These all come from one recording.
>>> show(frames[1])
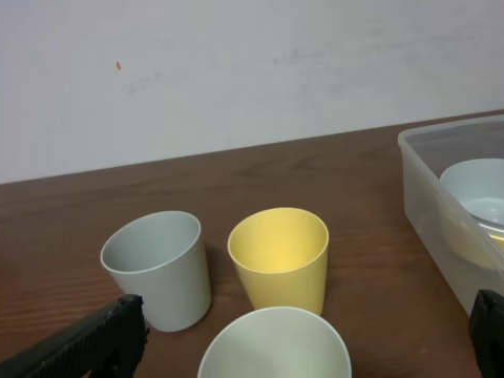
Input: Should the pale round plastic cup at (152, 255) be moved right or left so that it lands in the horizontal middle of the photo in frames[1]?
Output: right
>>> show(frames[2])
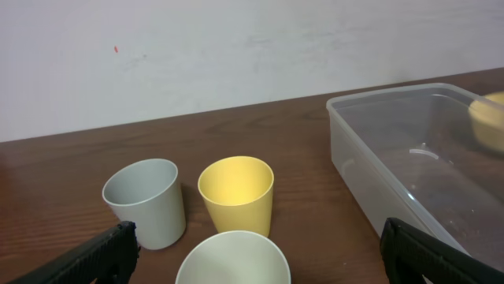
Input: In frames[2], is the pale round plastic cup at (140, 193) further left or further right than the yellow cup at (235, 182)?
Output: left
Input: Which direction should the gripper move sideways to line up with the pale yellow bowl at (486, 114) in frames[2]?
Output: right
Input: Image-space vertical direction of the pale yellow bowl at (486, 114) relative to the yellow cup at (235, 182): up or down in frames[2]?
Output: up
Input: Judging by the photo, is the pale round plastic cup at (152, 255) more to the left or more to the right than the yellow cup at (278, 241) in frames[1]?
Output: left
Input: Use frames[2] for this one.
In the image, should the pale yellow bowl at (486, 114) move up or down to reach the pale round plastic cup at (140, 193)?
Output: down
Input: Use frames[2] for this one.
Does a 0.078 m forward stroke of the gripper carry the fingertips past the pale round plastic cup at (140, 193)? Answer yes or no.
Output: no
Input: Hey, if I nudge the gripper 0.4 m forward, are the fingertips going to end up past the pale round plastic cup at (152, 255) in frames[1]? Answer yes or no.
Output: yes
